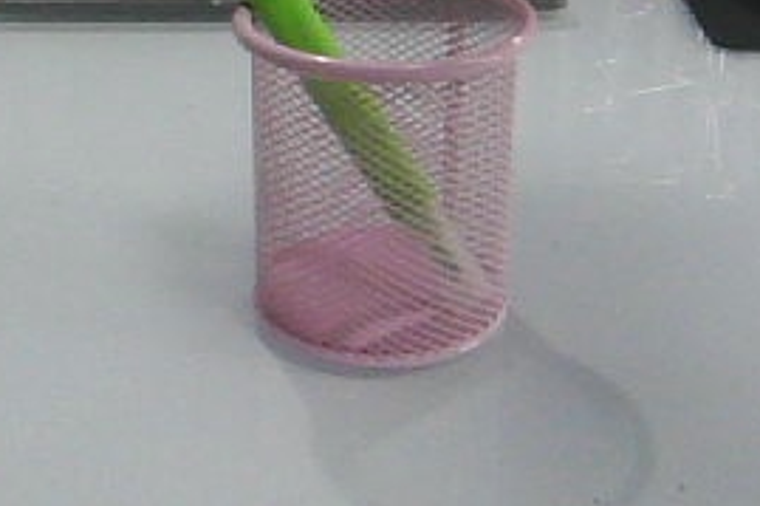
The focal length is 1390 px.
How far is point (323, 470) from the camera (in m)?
0.374
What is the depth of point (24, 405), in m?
0.401
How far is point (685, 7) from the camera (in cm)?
69.7
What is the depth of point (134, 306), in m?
0.449
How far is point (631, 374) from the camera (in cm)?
41.3
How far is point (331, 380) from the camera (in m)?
0.412
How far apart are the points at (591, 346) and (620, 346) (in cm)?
0.9
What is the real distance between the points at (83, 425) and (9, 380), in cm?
3.4
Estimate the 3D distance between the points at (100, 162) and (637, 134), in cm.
21.7
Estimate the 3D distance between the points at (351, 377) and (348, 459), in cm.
3.8
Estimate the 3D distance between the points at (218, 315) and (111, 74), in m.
0.213
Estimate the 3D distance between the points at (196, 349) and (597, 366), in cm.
12.2
